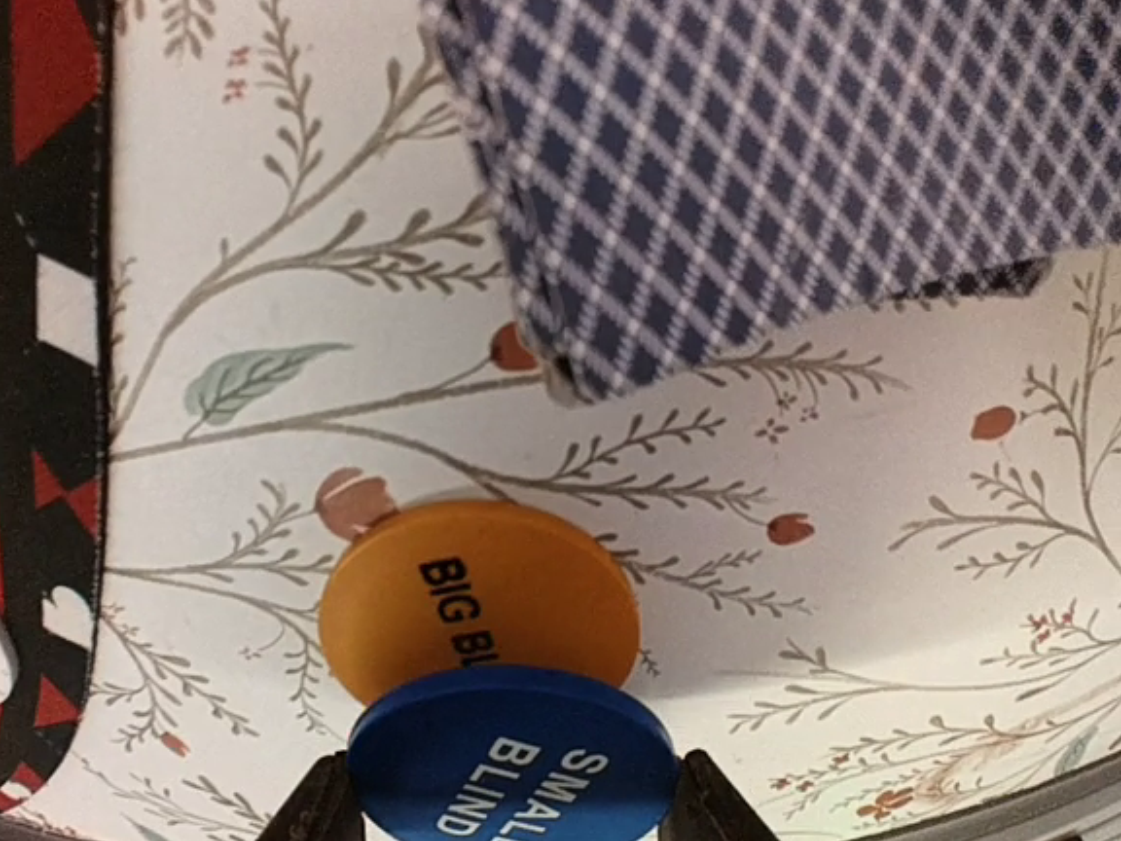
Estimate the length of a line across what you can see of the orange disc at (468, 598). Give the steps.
Actual size ≈ 4.5 cm
Edges: (320, 609), (629, 587)
Apparent size = sqrt((629 - 320)^2 + (609 - 587)^2) = 310 px
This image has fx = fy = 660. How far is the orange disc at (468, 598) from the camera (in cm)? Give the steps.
Distance = focal length * actual size / apparent size = 660 * 4.5 / 310 = 9.6 cm
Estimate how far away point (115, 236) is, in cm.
7.0
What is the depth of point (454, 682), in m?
0.078
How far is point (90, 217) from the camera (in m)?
0.067
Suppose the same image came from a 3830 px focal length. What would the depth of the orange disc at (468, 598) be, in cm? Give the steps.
Distance = focal length * actual size / apparent size = 3830 * 4.5 / 310 = 55.6 cm
